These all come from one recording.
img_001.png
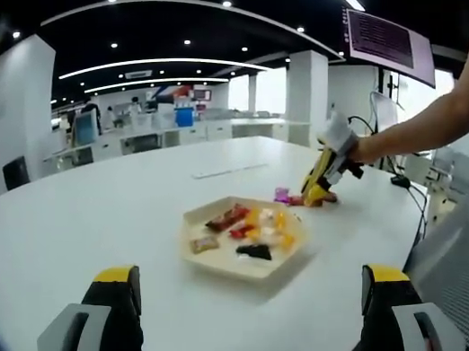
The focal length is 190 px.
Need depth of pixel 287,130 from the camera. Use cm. 331.2
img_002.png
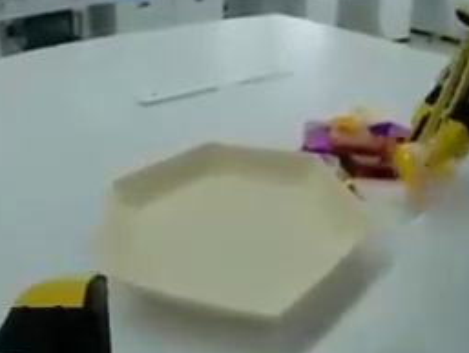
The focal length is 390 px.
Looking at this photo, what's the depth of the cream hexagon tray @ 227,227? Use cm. 32.6
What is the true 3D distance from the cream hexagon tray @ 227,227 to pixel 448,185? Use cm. 23.5
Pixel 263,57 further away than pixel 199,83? Yep.
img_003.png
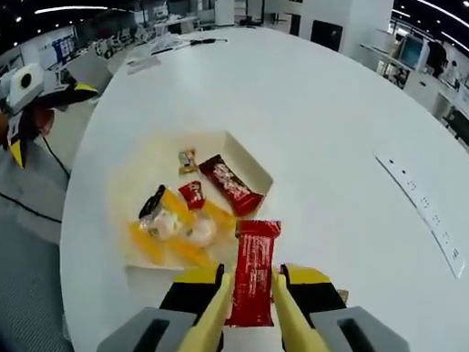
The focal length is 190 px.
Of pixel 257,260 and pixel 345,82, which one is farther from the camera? pixel 345,82
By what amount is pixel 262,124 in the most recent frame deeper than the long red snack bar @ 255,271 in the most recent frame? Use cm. 22.7
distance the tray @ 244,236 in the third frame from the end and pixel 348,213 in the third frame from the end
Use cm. 26.0
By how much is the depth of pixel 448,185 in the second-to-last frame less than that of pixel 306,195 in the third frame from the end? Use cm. 5.5
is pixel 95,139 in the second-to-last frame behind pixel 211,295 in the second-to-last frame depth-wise Yep.
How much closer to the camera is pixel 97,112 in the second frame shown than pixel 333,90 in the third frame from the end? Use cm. 383.0
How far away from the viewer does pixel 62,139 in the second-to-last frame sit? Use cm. 48.5
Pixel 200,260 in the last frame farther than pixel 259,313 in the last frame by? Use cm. 7.0
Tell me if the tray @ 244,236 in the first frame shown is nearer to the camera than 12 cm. Nope.
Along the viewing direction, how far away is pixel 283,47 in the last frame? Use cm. 78.0
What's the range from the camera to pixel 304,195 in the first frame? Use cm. 43.2
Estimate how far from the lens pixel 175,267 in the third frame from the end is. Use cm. 25.0
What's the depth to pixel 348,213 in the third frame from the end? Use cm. 37.6
